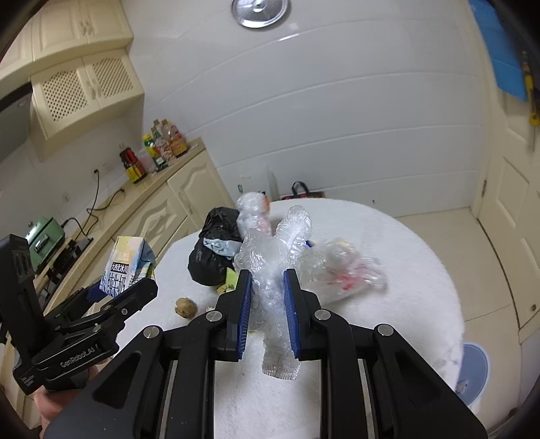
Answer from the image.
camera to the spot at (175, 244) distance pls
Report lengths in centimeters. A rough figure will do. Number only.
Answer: 46
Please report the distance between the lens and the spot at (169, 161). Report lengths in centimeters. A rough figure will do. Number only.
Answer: 107
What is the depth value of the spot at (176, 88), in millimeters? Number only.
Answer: 954
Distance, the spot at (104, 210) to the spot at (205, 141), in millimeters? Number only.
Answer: 731
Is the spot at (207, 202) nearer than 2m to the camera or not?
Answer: Yep.
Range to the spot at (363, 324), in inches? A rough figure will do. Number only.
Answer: 8
